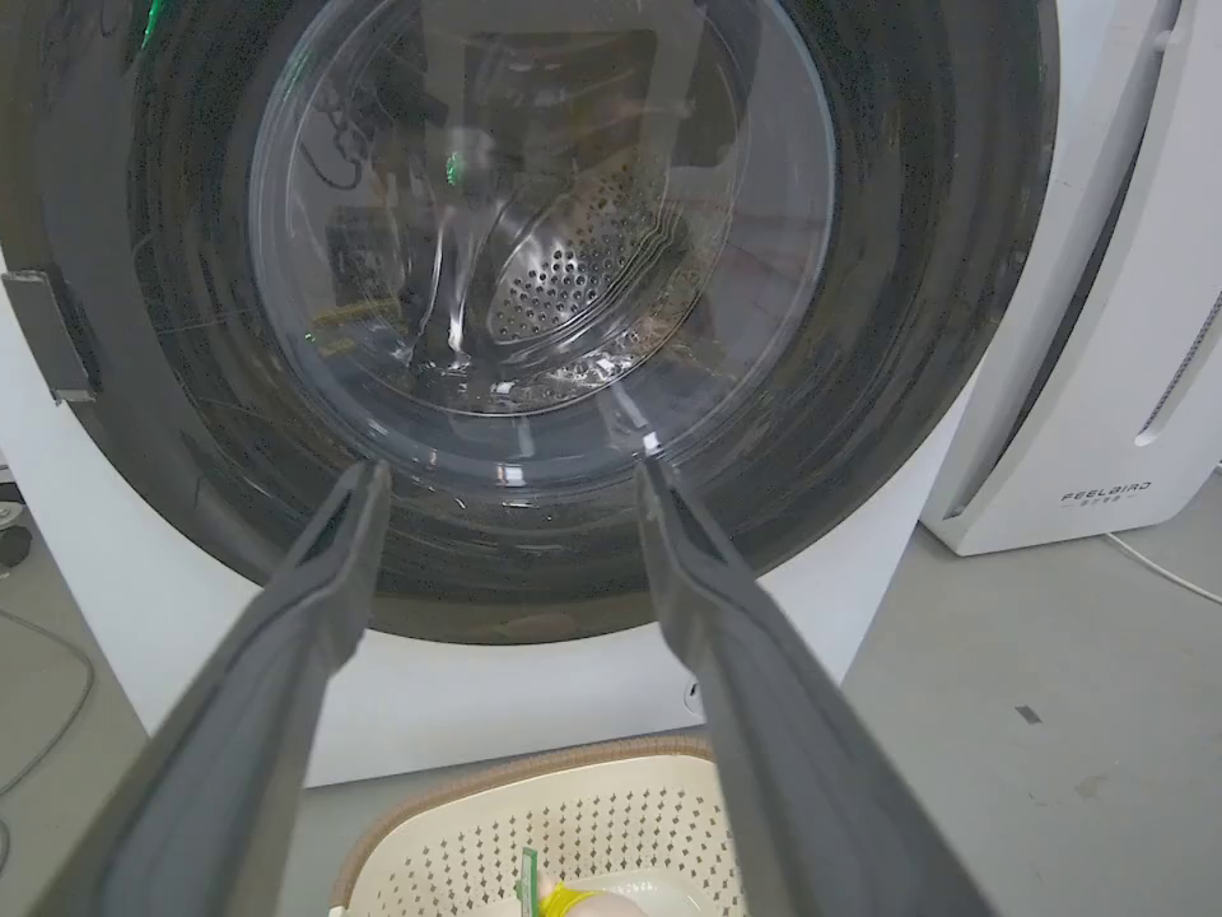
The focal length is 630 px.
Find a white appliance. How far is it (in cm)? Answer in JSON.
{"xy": [1142, 320], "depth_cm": 61.0}
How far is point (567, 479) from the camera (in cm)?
40.5
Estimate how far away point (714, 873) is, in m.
0.470
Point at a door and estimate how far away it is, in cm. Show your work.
Location: (898, 320)
Opposite edges: (65, 322), (998, 322)
Apparent span = 998 − 65 = 933 px
True span ≈ 45.7 cm
Distance = focal length × true span ÷ apparent span = 630 × 45.7 ÷ 933 = 30.9 cm
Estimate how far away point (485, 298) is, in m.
0.375
